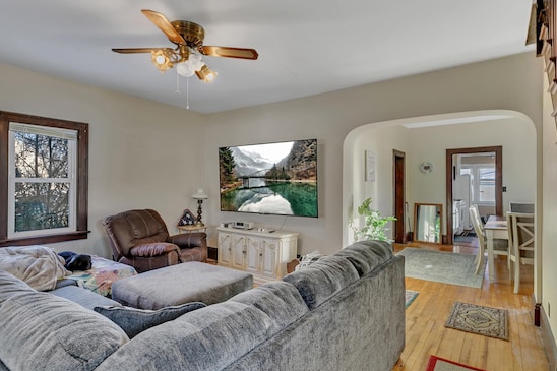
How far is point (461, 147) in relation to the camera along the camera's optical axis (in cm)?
624

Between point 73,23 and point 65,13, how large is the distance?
141mm

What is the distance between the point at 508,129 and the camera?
5.78 meters

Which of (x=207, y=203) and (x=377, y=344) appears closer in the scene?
(x=377, y=344)

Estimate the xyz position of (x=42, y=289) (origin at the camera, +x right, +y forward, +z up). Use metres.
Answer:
(-1.83, 2.47, -0.80)

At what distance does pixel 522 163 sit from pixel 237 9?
6065 millimetres

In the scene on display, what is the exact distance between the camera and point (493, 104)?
9.73ft

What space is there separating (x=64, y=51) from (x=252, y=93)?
2.07 metres

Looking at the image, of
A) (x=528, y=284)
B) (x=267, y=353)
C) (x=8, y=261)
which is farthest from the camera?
(x=528, y=284)

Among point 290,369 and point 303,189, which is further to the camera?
point 303,189

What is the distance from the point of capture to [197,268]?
9.60ft

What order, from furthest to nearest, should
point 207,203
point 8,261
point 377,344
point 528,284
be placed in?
1. point 207,203
2. point 528,284
3. point 8,261
4. point 377,344

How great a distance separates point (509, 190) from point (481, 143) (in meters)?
1.04

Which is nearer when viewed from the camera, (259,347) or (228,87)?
(259,347)

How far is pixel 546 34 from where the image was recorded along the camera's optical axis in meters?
1.93

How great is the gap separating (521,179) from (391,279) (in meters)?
5.38

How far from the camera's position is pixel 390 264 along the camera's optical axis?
2043mm

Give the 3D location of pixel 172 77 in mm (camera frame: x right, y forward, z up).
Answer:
(-1227, 3661, 1250)

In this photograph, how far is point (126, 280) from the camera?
8.81 ft

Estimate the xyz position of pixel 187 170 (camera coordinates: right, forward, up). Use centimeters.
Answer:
(-152, 527, 25)

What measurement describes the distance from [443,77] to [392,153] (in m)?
2.96

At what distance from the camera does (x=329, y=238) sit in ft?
13.7

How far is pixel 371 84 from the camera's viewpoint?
12.3 ft
